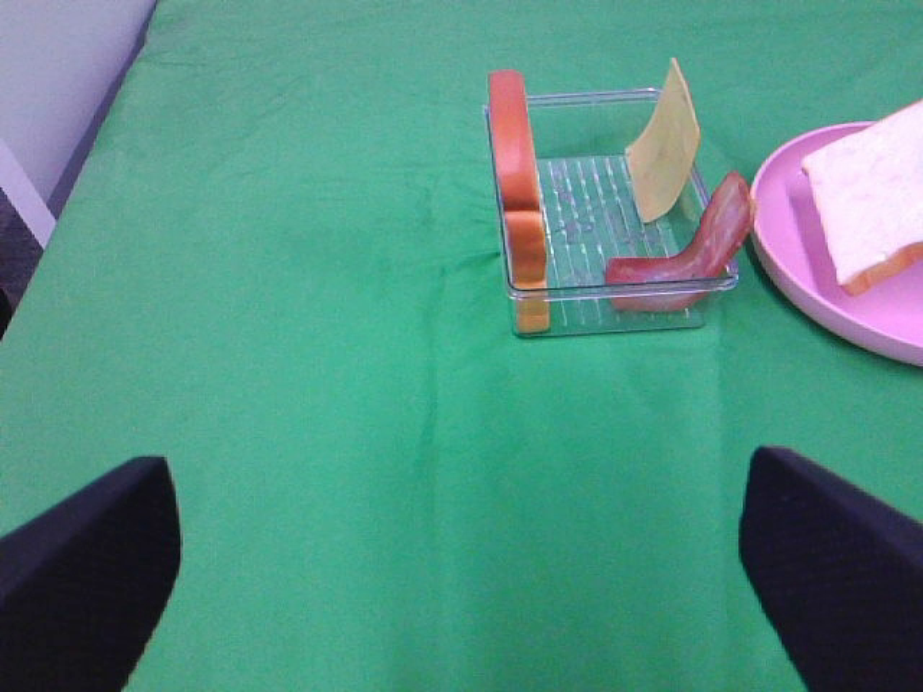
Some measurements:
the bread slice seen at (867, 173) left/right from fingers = right: 263mm
